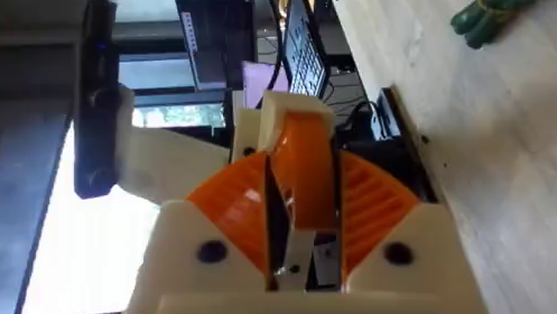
Give me the range from the camera to the surface at (x=491, y=294). Report lengths in meters.
0.314
Give me the range from the camera to the surface at (x=322, y=215). Report lengths in meters.
0.123
Give me the range from the camera to the surface at (x=146, y=157). Report lengths in meters.
0.312
Give me the range from the camera to the surface at (x=83, y=81). Report lengths in meters.
0.267
Give me the range from the camera to the surface at (x=82, y=159). Report lengths in meters.
0.282
